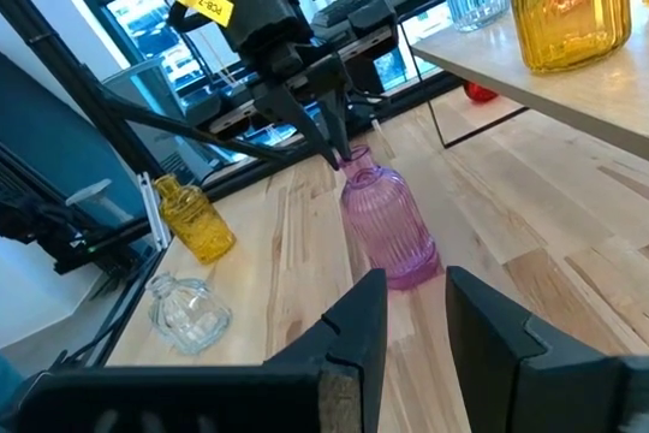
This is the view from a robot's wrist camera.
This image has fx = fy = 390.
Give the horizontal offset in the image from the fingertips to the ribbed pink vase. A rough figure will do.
1cm left

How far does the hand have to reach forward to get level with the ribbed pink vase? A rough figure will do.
19cm

